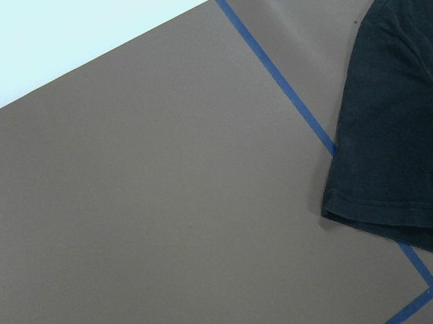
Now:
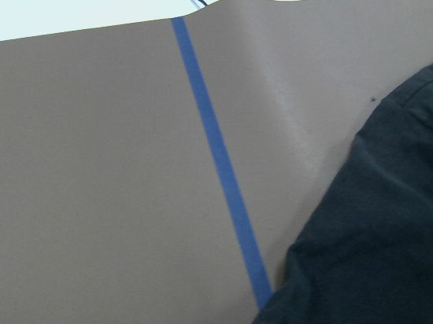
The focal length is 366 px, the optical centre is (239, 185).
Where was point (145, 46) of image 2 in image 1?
[207, 22]
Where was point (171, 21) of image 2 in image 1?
[215, 0]
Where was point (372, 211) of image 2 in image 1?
[370, 92]
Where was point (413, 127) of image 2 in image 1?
[382, 36]
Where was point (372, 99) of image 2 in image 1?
[355, 22]
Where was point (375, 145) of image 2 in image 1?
[363, 53]
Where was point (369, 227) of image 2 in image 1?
[371, 101]
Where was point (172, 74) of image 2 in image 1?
[233, 38]
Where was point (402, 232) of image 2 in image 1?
[388, 99]
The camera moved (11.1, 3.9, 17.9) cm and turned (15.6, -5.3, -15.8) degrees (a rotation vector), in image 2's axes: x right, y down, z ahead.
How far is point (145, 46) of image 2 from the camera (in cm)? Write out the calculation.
In image 1: (207, 22)
Lens distortion: small
Without the rotation = (207, 22) rotated by (-15.6, 5.3, 15.8) degrees = (271, 132)
Disparity in x = 271 - 145 = 126 px
Pixels from centre = 271 - 239 = 32 px
Depth = (focal length × move right - pixels from centre × move ahead) / disparity = (366 × 11.1 - 32 × 17.9) / 126 = (4062.6 - 572.8) / 126 = 3489.8 / 126 = 27.7 cm
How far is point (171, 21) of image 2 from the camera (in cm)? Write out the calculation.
In image 1: (215, 0)
Lens distortion: small
Without the rotation = (215, 0) rotated by (-15.6, 5.3, 15.8) degrees = (283, 116)
Disparity in x = 283 - 171 = 112 px
Pixels from centre = 283 - 239 = 44 px
Depth = (focal length × move right - pixels from centre × move ahead) / disparity = (366 × 11.1 - 44 × 17.9) / 112 = (4062.6 - 787.6) / 112 = 3275 / 112 = 29.2 cm
